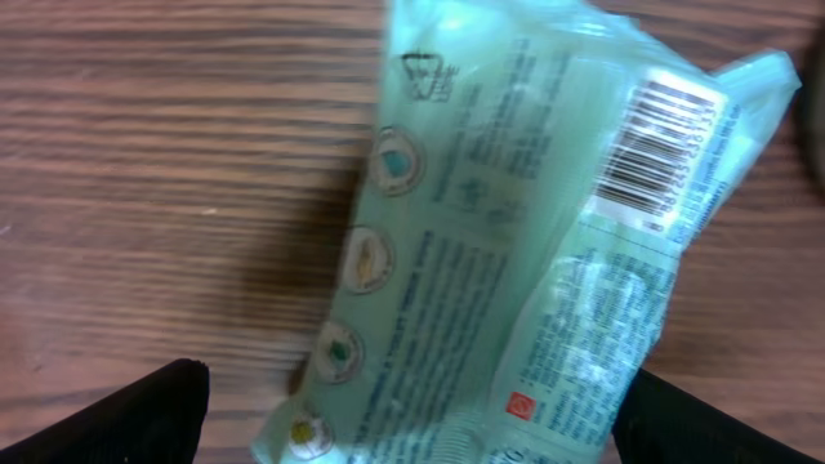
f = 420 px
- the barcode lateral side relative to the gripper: Right.
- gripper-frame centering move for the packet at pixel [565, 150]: Right by 3.0 cm, up by 5.2 cm.
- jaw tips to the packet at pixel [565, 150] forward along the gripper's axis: 0.7 cm.
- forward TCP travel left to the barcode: 0.7 cm.
